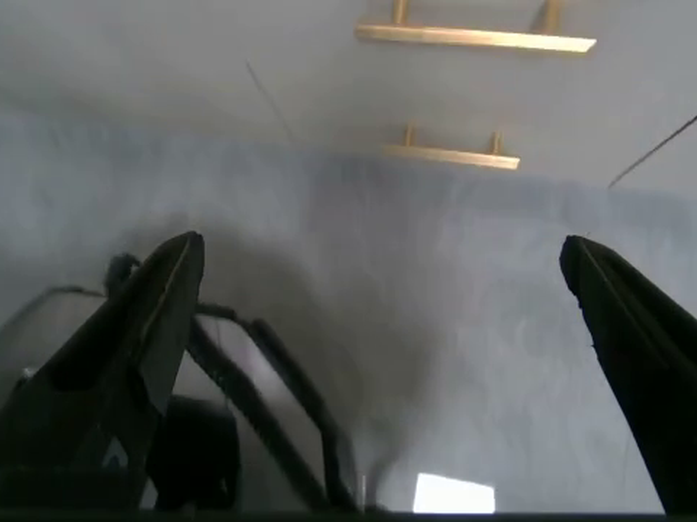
How far is the spot at pixel (384, 405) from where the picture was taken?
=> Around 641 millimeters.
How far is the spot at pixel (137, 184) to the spot at pixel (352, 438)?
=> That's roughly 502 millimeters.
Which one is less deep in the scene, the spot at pixel (180, 73) or the spot at pixel (137, 184)?
=> That would be the spot at pixel (180, 73).
Depth order question: does the spot at pixel (673, 152) come after the spot at pixel (413, 192) going away from the camera? Answer yes or no.
=> No
The spot at pixel (610, 110) — depth?
=> It's roughly 407 millimeters from the lens.
From the camera, how far is the spot at pixel (352, 438)?
=> Depth: 644 millimeters.
